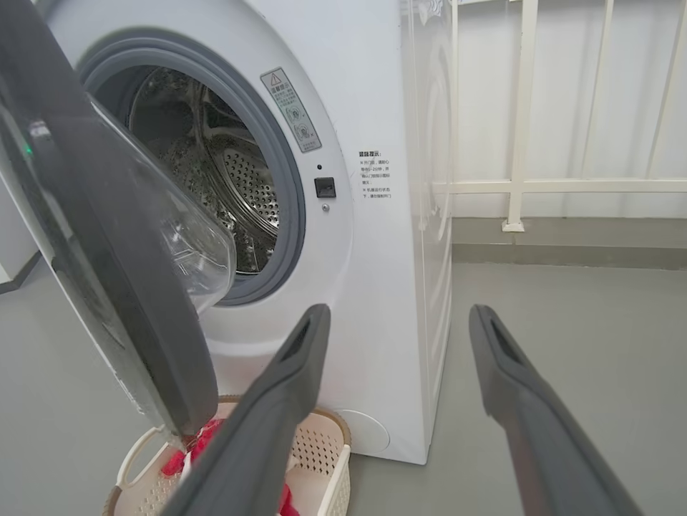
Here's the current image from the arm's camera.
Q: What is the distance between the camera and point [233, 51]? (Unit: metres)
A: It's 0.381 metres away.
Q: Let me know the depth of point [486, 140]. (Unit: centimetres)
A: It's about 130.9 centimetres away.
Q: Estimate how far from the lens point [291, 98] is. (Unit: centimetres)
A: Somewhere near 38.0 centimetres.
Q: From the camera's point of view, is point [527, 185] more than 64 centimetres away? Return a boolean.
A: True
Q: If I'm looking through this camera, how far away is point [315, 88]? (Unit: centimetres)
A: The depth is 34.8 centimetres.
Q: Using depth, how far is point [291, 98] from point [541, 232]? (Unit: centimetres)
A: 114.7 centimetres or so.
